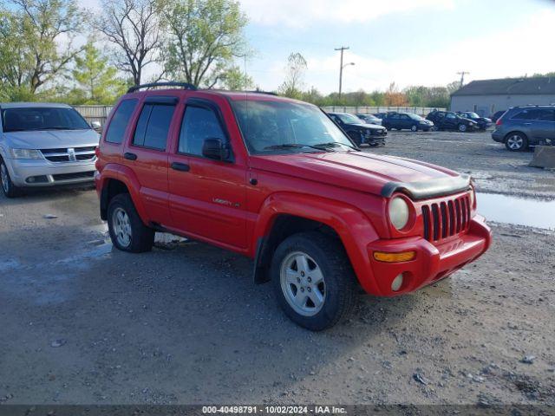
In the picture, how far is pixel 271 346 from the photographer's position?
373 centimetres

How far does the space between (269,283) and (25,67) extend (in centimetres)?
4120

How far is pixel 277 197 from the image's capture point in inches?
156

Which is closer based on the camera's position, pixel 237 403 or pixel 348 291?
pixel 237 403

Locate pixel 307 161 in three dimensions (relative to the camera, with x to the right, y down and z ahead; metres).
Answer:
(0.26, -0.40, 4.09)

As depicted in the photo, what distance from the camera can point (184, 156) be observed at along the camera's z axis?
4.86 meters

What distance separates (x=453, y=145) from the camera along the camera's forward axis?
2317 cm

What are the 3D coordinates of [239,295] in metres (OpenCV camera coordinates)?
(-0.37, 0.86, 4.70)

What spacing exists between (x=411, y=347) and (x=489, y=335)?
2.28ft

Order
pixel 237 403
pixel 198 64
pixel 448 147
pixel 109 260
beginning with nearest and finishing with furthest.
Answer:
1. pixel 237 403
2. pixel 109 260
3. pixel 448 147
4. pixel 198 64

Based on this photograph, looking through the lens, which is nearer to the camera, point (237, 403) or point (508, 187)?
point (237, 403)

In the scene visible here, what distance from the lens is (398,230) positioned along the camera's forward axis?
3.53 m

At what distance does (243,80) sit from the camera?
48.6m

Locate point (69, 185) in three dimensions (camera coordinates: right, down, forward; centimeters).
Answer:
(-412, -44, 953)

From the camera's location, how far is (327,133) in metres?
5.20

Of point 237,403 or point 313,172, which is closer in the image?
point 237,403

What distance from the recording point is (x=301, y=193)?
3850 millimetres

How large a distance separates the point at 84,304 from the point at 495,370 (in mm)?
3527

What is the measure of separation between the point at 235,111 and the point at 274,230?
1274 mm

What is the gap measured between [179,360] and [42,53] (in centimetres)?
4208

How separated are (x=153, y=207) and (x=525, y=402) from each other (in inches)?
155

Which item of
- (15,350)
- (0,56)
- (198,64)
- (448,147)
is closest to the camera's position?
(15,350)

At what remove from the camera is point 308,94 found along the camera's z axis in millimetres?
58562
